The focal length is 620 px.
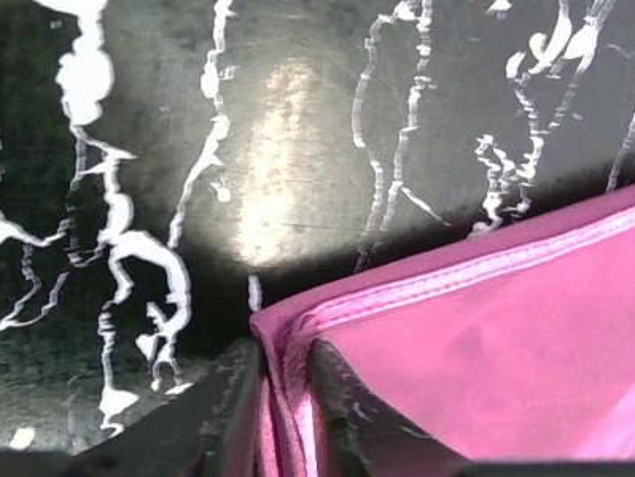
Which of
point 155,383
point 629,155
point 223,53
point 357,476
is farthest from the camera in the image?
point 629,155

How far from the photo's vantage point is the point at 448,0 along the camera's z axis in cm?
14.0

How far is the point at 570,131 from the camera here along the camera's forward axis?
0.591 ft

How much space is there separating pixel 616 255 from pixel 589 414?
8.1 cm

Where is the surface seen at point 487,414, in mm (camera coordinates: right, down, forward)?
(58, 60, 210)

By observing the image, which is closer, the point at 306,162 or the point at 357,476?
the point at 357,476

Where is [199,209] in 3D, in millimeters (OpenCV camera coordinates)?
(-24, -6, 128)

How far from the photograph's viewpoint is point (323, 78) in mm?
131

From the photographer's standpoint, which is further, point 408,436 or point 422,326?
point 422,326

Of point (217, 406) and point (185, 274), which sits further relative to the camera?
point (185, 274)

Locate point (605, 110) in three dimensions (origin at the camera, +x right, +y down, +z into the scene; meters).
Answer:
(0.083, -0.037, 0.185)

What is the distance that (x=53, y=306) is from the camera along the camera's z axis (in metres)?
0.12

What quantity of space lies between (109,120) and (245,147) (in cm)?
2.8

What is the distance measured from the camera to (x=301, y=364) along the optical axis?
0.15 metres

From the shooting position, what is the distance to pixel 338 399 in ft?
0.33

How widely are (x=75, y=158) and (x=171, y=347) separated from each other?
49 mm

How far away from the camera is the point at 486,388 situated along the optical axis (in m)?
0.20

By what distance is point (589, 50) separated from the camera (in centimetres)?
17.1

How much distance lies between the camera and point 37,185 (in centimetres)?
10.9

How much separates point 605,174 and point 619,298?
5.1 cm

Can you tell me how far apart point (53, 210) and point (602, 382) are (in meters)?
0.22

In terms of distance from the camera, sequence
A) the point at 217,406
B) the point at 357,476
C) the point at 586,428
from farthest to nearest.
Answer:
the point at 586,428 > the point at 217,406 > the point at 357,476

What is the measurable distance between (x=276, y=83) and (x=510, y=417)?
0.15m
